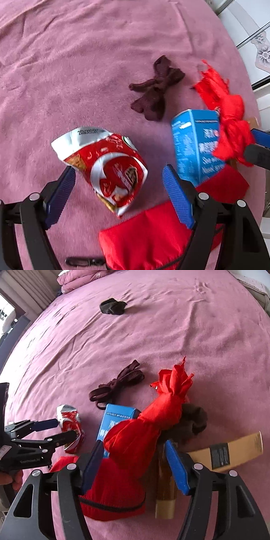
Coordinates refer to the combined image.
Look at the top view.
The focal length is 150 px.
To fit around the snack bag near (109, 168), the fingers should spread 5.5cm.
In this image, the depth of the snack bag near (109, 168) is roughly 12.0cm.
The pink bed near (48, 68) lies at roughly 15.4cm from the camera.
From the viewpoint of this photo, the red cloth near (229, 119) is 13.6cm away.
